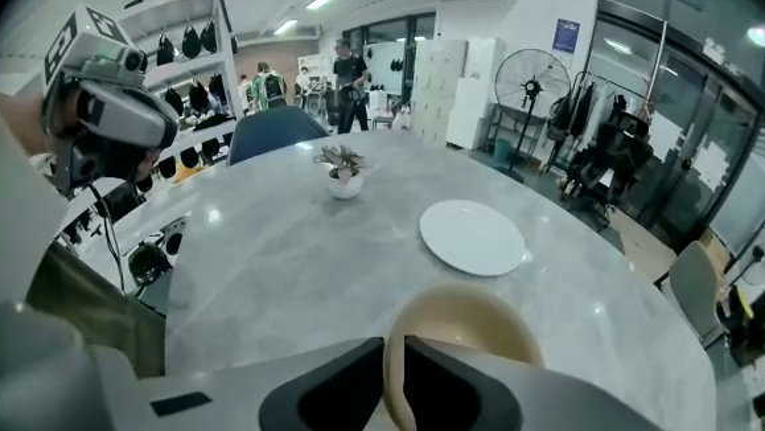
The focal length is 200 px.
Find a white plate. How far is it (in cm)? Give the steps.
Pixel: (472, 237)
Opposite edges: (426, 210), (518, 265)
Apparent size = sqrt((518 - 426)^2 + (265 - 210)^2) = 107 px
Actual size: about 15.2 cm
Distance from the camera = focal length * actual size / apparent size = 200 * 15.2 / 107 = 28.4 cm
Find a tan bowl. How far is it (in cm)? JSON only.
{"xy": [474, 319], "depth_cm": 13.7}
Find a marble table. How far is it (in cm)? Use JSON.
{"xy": [262, 261], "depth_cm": 23.6}
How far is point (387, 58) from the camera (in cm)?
363.3
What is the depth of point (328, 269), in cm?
23.3
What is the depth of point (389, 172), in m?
0.419
